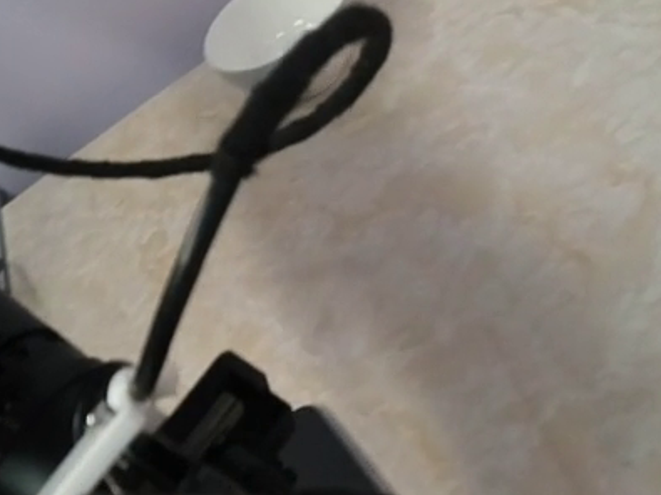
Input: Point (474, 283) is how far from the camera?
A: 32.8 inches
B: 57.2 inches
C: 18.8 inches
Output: C
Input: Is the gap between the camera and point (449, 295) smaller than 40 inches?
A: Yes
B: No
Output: A
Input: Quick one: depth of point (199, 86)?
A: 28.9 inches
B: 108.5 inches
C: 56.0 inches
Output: A
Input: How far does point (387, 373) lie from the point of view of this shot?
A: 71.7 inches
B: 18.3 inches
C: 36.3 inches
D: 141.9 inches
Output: B
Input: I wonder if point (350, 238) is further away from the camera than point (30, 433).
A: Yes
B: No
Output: A
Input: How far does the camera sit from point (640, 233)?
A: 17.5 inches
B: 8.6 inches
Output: A
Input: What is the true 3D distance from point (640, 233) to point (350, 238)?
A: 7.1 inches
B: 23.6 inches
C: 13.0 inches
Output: A
